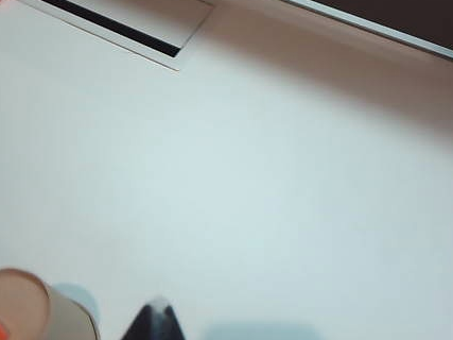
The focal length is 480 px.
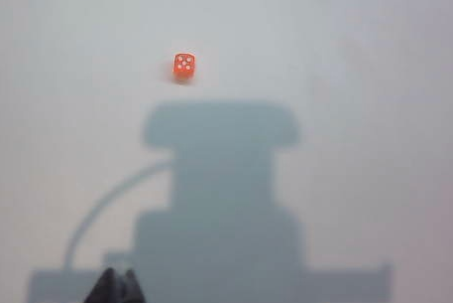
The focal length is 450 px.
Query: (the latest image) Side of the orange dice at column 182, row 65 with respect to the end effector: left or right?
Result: right
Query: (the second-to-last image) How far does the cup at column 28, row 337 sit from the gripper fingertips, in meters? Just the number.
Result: 0.199
